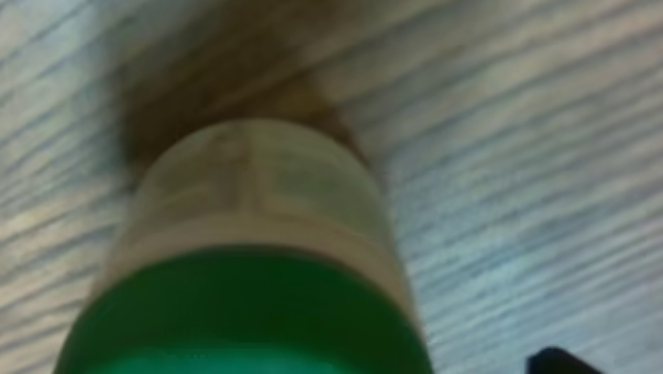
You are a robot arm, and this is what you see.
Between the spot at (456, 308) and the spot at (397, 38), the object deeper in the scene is the spot at (456, 308).
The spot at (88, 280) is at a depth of 176 mm.
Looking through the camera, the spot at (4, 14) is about 141 mm away.
